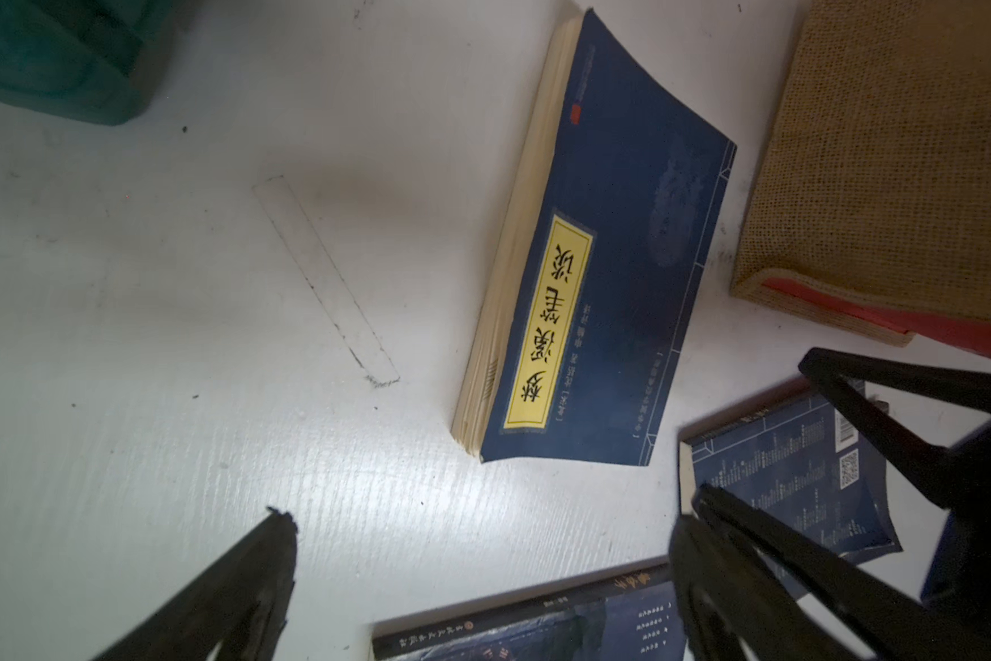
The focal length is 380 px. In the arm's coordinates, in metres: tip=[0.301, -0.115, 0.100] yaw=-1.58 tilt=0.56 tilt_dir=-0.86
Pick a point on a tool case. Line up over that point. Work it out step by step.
Tool case: at (41, 45)
Going straight down, the gripper lands at: (402, 416)
Error right in the picture ≈ -0.087 m
Error up in the picture ≈ 0.107 m
Picture right, in the arm's axes = (cos(yaw), sin(yaw)) = (cos(-1.58), sin(-1.58)) = (-0.009, -1.000)
Picture up, in the arm's axes = (-sin(yaw), cos(yaw)) = (1.000, -0.009)
Move = error right × picture right + error up × picture up = -0.087 × (-0.009, -1.000) + 0.107 × (1.000, -0.009) = (0.108, 0.086) m
New position = tip + move = (0.301, -0.115) + (0.108, 0.086) = (0.409, -0.029) m
Length of the move = √(0.108² + 0.086²) = 0.138 m
Lined up before moving (within 0.02 m)? 0.138 ≥ 0.02, so no
